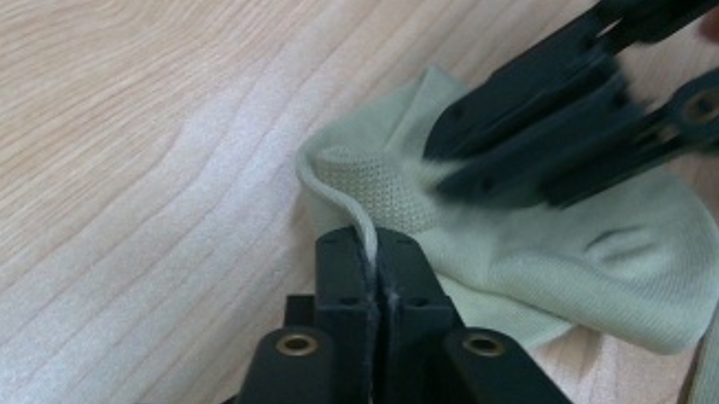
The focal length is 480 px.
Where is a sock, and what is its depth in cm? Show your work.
Location: (607, 263)
Edges: (314, 134), (711, 312)
Span in pixels = sqrt((711 - 314)^2 + (312 - 134)^2) = 435 px
True span ≈ 9.4 cm
Distance from the camera = focal length * true span / span in pixels = 480 * 9.4 / 435 = 10.4 cm
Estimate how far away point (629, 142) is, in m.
0.08
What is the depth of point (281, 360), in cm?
6.5
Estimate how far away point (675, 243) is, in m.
0.11
